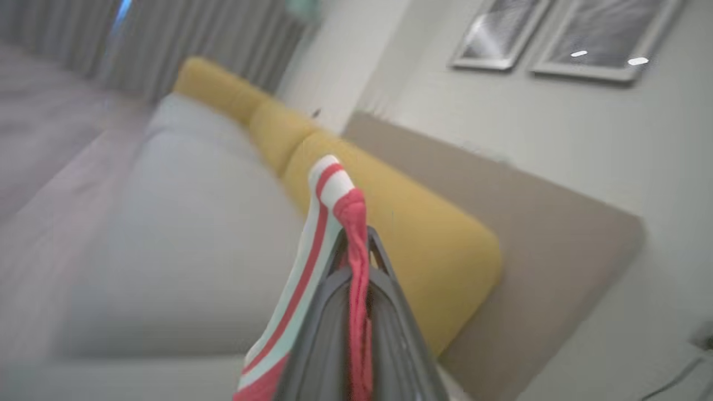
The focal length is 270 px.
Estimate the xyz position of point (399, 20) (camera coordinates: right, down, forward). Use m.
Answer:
(0.263, -1.186, 1.652)

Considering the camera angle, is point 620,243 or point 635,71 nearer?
point 620,243

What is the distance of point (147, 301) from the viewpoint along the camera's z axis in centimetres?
39.8

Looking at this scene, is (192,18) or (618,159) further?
(192,18)

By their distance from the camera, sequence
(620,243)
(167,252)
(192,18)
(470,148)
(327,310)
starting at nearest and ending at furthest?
(327,310)
(167,252)
(620,243)
(470,148)
(192,18)

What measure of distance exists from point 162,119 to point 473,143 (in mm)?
1554

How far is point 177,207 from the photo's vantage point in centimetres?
62.4

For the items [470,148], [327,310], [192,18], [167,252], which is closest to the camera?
[327,310]

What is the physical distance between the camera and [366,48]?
1856mm

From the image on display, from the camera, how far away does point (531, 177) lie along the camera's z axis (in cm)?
81.5

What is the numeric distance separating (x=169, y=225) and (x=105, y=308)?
8.55 inches

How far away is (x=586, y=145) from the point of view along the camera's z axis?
0.961 meters

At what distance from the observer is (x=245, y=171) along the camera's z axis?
114.0cm

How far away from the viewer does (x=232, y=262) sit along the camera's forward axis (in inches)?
21.68

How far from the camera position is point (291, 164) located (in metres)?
1.454

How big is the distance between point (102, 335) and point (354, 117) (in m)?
1.597

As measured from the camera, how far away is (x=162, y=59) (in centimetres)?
261.2

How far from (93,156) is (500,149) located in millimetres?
1937

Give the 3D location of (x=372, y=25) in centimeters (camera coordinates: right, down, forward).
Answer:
(11.3, -132.5, 190.4)

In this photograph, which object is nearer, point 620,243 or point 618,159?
point 620,243

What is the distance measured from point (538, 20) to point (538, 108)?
485mm

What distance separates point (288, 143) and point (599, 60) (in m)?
1.439

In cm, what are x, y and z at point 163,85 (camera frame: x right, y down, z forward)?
(-196.9, -129.6, 270.4)
